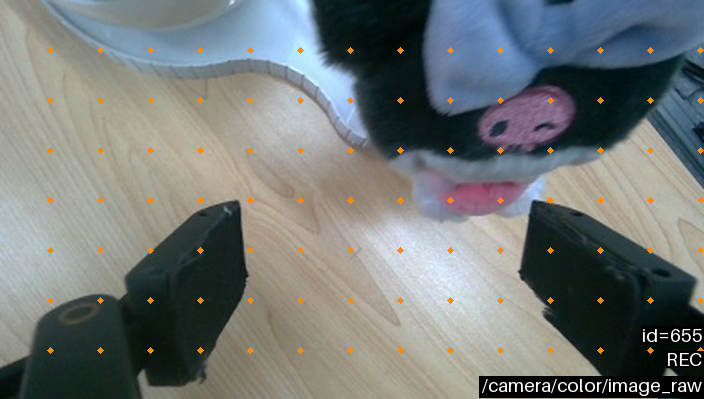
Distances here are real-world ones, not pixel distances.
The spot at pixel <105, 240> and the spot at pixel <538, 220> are 21 centimeters apart.
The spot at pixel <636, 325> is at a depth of 6 centimeters.
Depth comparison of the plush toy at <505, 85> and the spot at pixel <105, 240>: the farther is the spot at pixel <105, 240>.
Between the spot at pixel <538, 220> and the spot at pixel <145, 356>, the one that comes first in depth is the spot at pixel <145, 356>.
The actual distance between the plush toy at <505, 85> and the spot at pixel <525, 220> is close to 18 centimeters.
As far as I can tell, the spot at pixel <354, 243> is 21 centimeters from the camera.
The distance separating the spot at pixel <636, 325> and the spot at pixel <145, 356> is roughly 9 centimeters.
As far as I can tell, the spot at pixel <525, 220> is 23 centimeters from the camera.
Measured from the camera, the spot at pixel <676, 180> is 24 centimeters away.
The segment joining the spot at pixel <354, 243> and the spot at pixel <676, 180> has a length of 22 centimeters.
